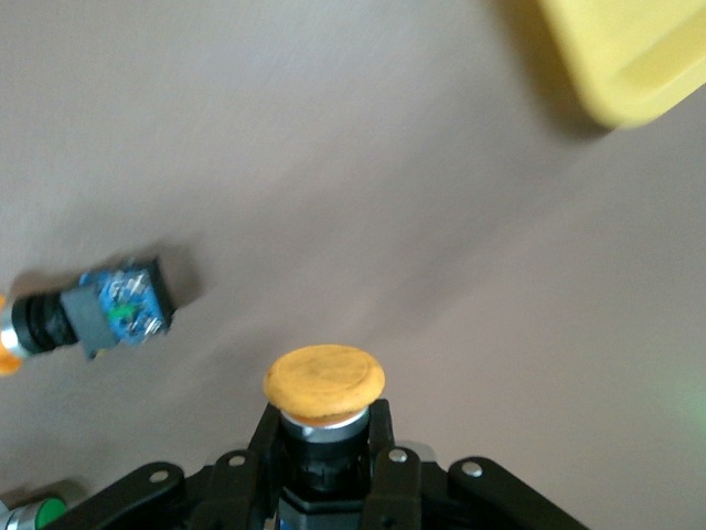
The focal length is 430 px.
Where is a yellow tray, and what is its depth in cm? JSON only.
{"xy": [633, 52], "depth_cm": 23.8}
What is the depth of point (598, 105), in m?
0.213
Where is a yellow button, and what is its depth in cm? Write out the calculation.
Pixel: (322, 383)
Opposite edges: (267, 395), (383, 372)
Size in pixels = √((383 - 267)² + (395 - 372)²) = 118 px
Physical size ≈ 3.6 cm
Depth = focal length · physical size / size in pixels = 430 · 3.6 / 118 = 13.1 cm
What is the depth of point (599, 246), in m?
0.275
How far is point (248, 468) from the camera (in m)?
0.112
